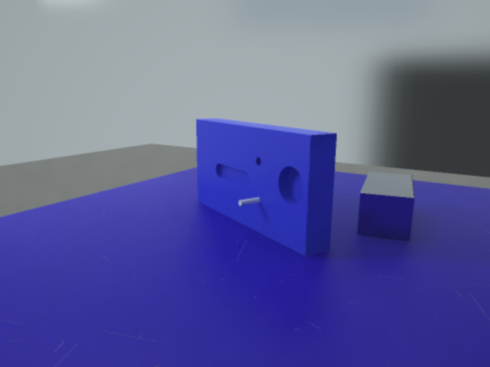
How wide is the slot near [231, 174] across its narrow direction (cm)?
1.4

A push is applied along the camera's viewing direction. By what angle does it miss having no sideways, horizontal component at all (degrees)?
77

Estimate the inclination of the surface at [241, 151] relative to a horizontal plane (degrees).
90

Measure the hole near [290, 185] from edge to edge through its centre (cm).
3.0

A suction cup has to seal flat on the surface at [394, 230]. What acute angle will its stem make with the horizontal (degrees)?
0

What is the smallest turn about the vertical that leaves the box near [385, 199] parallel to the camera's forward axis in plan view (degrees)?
21

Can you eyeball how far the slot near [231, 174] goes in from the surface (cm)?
0.6

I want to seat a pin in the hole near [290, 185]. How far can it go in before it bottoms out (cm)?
1.0

